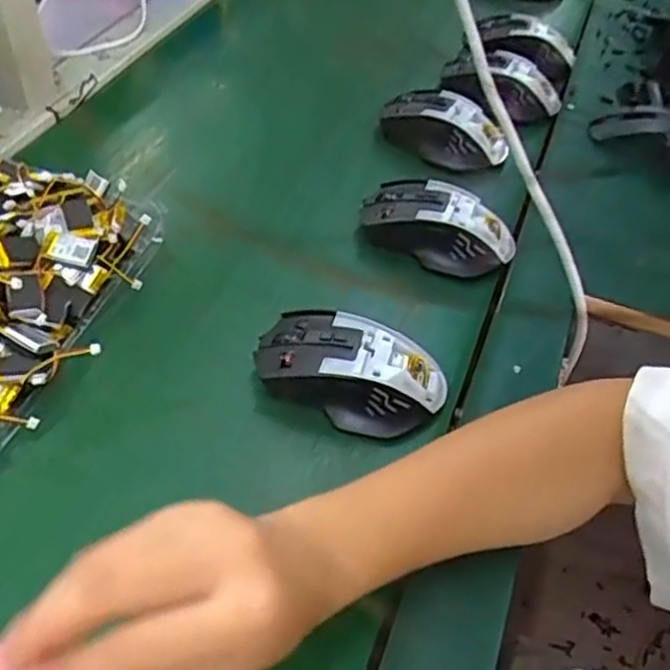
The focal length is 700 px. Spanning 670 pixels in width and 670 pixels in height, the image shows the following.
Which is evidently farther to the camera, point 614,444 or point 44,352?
point 44,352

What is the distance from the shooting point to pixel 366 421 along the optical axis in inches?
16.14

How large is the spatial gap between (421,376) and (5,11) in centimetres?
42.1

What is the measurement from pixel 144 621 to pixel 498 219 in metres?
0.403

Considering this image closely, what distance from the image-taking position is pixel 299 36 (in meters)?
0.957

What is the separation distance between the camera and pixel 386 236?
516mm

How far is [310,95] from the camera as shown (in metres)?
1.093

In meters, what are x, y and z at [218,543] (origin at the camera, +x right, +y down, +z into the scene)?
(-0.039, 0.069, 0.231)

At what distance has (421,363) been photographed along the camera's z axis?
433mm

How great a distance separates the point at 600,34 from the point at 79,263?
589mm

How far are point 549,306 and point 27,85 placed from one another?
458mm

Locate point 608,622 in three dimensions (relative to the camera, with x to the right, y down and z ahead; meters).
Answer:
(0.439, 0.462, 1.118)

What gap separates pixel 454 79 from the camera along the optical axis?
2.190 feet

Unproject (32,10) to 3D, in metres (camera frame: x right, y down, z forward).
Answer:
(-0.241, -0.258, 0.554)

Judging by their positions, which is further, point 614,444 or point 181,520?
point 614,444

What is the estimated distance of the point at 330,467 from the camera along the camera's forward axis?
0.415m

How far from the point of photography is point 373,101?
1031 millimetres

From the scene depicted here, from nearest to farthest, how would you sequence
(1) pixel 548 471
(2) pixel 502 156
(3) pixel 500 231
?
1. (1) pixel 548 471
2. (3) pixel 500 231
3. (2) pixel 502 156

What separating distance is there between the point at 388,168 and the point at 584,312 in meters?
0.224

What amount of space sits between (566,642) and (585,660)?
1.45 inches

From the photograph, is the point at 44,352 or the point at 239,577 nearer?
the point at 239,577

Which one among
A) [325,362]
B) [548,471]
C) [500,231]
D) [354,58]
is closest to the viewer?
[548,471]

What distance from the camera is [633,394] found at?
344 millimetres
